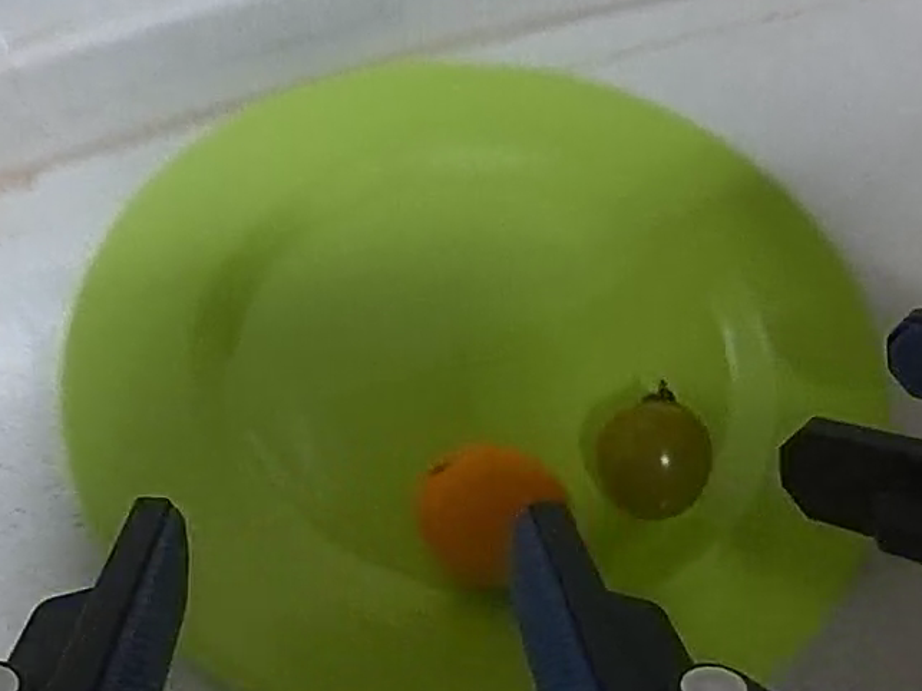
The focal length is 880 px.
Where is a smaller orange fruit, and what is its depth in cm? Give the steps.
Position in the image: (473, 492)
Edges: (440, 562), (521, 451)
Size in the image = √((521 - 440)² + (562 - 451)²) = 137 px
Real size ≈ 2.9 cm
Depth = focal length · real size / size in the image = 880 · 2.9 / 137 = 18.6 cm
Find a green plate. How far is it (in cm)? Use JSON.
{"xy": [395, 265], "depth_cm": 25.3}
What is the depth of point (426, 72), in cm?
28.7
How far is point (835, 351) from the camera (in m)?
0.214
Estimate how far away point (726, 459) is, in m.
0.206
